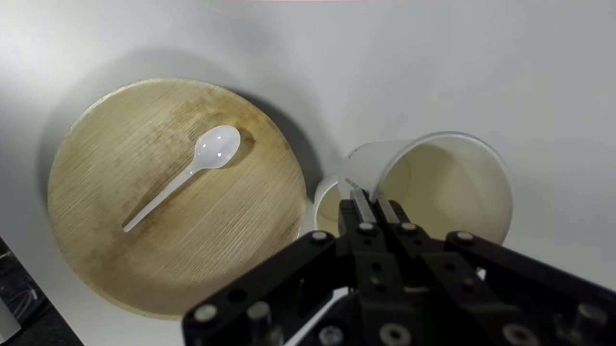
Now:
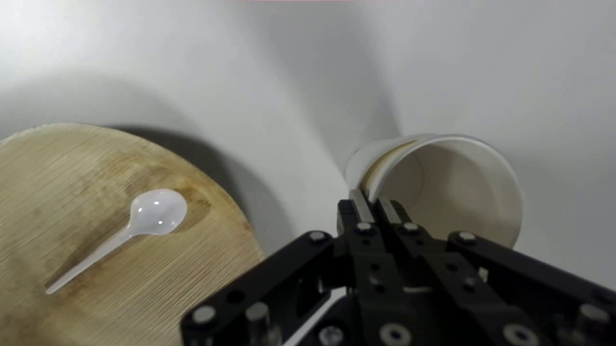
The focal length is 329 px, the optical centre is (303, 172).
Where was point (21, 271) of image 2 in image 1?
[103, 214]
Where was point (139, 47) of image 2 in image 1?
[199, 27]
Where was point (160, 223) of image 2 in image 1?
[219, 155]
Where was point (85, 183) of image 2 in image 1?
[158, 133]
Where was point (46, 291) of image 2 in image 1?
[123, 229]
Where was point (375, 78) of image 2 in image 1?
[366, 37]
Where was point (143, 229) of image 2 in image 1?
[204, 164]
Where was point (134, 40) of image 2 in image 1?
[195, 22]
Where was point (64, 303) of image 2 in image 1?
[137, 241]
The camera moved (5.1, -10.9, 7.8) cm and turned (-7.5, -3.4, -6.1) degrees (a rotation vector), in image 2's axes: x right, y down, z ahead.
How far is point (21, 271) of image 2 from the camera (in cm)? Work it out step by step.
Same point in image 1: (103, 214)
Lens distortion: small
With the camera's turn undone = (103, 214) rotated by (7.5, 3.4, 6.1) degrees = (129, 150)
Shift in y = 150 − 271 = -121 px
Pixels from centre = 150 − 172 = -22 px
Depth = (focal length × move down − pixels from centre × move ahead) / shift = (329 × (-10.9) − (-22) × 7.8) / (-121) = (-3586.1 − (-171.6)) / (-121) = -3414.5 / (-121) = 28.2 cm
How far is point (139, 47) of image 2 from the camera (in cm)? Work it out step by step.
Same point in image 1: (199, 27)
Lens distortion: small
With the camera's turn undone = (199, 27) rotated by (7.5, 3.4, 6.1) degrees = (233, -35)
Shift in x = 233 − 139 = 94 px
Pixels from centre = 233 − 303 = -70 px
Depth = (focal length × move right − pixels from centre × move ahead) / shift = (329 × 5.1 − (-70) × 7.8) / 94 = (1677.9 − (-546)) / 94 = 2223.9 / 94 = 23.7 cm
